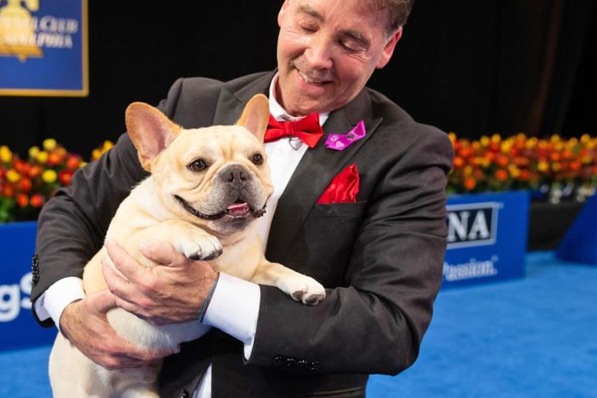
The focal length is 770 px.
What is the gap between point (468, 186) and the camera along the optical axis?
6.26 meters

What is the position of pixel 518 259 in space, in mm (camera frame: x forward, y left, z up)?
(6517, -1822, -506)

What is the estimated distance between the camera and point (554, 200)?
7.57 m

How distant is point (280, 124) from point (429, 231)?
35cm

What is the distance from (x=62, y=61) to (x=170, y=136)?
16.6ft

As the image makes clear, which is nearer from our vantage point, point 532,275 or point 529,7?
point 532,275

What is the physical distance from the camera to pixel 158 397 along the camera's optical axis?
1.49 m

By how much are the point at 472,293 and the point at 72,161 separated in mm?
3196

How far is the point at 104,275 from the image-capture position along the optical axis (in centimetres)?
132

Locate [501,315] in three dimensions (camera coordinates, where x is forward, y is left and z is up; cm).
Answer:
(547, -141, -82)

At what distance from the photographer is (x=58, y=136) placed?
6.21m

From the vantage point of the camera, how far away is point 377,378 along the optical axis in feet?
14.0

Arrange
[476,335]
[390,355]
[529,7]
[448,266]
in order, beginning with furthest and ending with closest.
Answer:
[529,7] > [448,266] > [476,335] > [390,355]

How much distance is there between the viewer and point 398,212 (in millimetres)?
1382

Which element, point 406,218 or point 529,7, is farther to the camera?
point 529,7

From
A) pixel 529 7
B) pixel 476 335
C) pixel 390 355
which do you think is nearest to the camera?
pixel 390 355

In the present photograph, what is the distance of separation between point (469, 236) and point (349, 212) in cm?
489

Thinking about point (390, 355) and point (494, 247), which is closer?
point (390, 355)

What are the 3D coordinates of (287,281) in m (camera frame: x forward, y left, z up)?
(1.28, 0.02, -0.14)

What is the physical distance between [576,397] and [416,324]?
3.18 meters

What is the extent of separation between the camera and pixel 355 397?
1500 mm

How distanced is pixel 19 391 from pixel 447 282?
3.51 metres

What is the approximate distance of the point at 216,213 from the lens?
1289 millimetres
